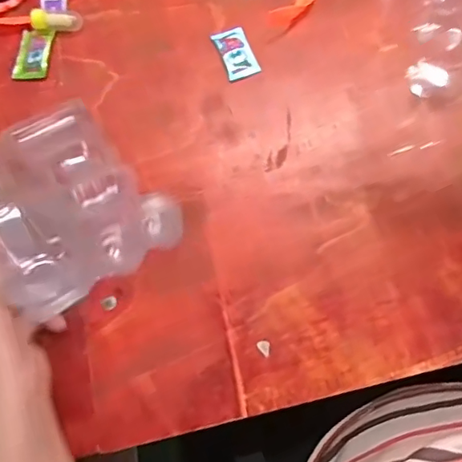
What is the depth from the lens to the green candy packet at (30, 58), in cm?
47.2
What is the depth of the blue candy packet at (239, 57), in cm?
47.1
